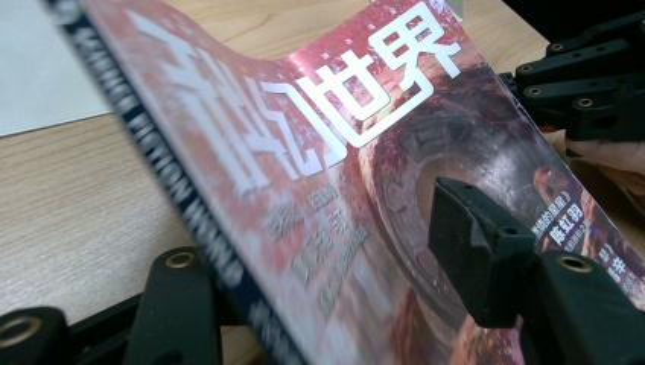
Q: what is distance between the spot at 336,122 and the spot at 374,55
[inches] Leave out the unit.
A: 1.6
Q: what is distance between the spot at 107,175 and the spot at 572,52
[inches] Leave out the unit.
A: 8.9
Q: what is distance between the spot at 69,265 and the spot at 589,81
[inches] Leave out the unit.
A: 8.6
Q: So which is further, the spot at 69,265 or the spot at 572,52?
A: spot at 572,52
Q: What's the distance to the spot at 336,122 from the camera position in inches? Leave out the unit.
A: 5.5
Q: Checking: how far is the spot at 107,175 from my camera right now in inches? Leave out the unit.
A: 4.6
